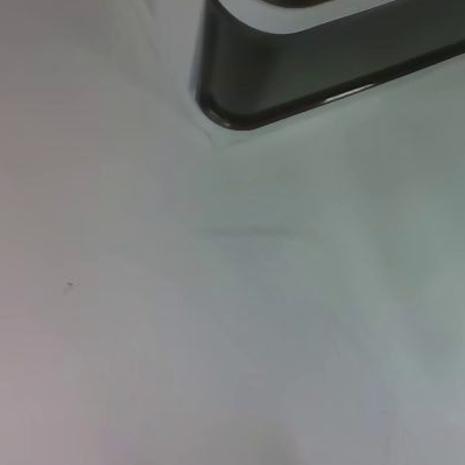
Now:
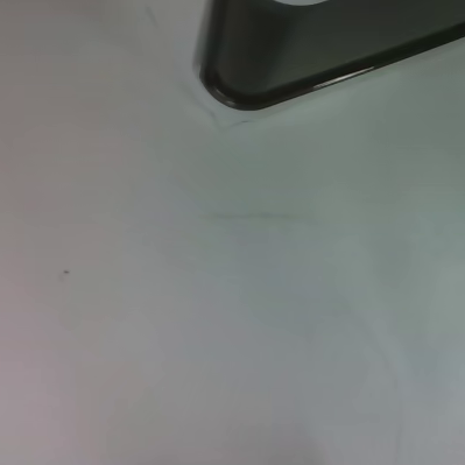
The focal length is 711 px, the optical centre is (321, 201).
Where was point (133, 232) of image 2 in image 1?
[133, 246]
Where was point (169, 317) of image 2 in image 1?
[167, 327]
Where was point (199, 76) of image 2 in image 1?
[195, 98]
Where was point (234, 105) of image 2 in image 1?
[229, 126]
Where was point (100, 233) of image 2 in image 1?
[102, 248]
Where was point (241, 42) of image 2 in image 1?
[232, 67]
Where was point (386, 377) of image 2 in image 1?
[375, 384]
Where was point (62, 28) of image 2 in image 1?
[66, 55]
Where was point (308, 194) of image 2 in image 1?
[299, 209]
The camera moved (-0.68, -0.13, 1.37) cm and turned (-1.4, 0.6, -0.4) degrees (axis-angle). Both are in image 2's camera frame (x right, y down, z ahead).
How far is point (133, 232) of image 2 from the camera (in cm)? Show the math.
Match in image 1: (133, 246)
Lens distortion: small
Corrected for the turn = (133, 246) rotated by (1.4, -0.6, 0.4) degrees = (125, 227)
Disparity in x = 125 - 133 = -8 px, too small to triangulate
Estimated depth ≈ 25.8 cm
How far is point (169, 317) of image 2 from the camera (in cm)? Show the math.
Match in image 1: (167, 327)
Lens distortion: small
Corrected for the turn = (167, 327) rotated by (1.4, -0.6, 0.4) degrees = (159, 308)
Disparity in x = 159 - 169 = -10 px
Pixels from centre = 159 - 321 = -162 px
Depth = (focal length × move right - pixels from centre × move ahead) / disparity = (711 × (-0.68) - (-162) × 1.37) / (-10) = (-483.48 - (-221.94)) / (-10) = -261.54 / (-10) = 26.2 cm
